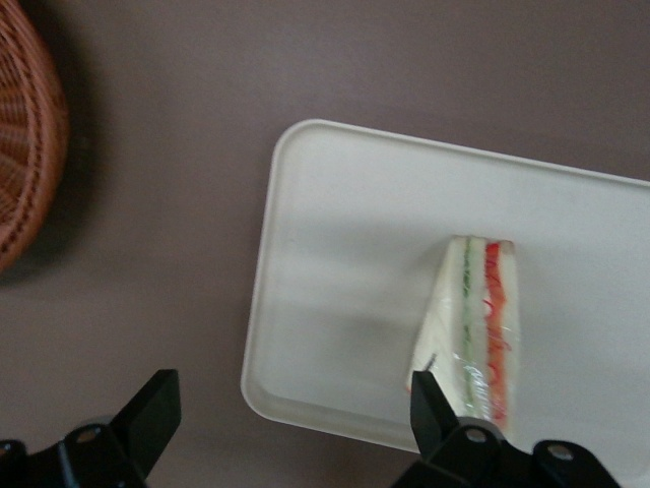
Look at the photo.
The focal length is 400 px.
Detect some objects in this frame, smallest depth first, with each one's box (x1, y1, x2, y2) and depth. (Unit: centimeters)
wrapped sandwich: [407, 237, 519, 433], 26.7 cm
brown wicker basket: [0, 0, 69, 271], 27.0 cm
white plastic tray: [242, 120, 650, 486], 31.7 cm

